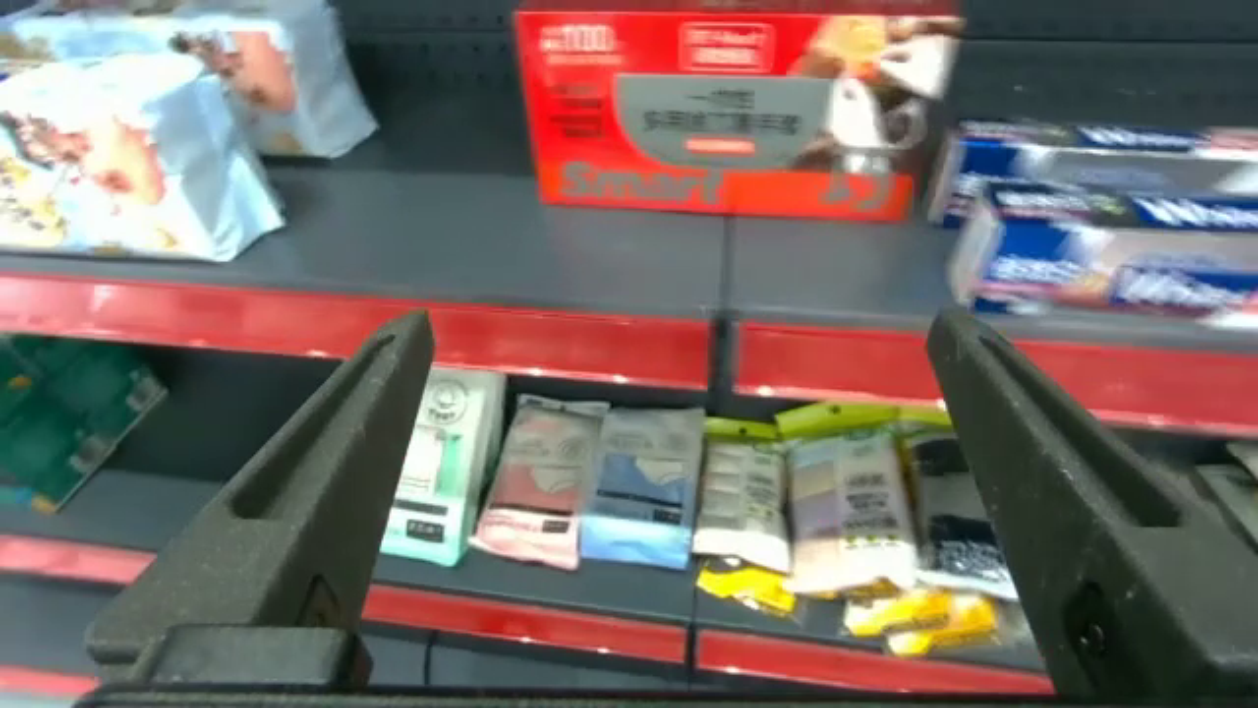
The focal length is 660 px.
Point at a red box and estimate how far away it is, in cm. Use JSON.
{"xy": [722, 107], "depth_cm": 38.4}
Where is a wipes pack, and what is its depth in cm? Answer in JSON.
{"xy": [639, 502], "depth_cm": 70.1}
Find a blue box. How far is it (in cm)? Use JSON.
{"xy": [1068, 248], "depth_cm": 31.7}
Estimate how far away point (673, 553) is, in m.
0.68
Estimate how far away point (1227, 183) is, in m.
0.36
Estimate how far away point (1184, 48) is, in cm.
48.9
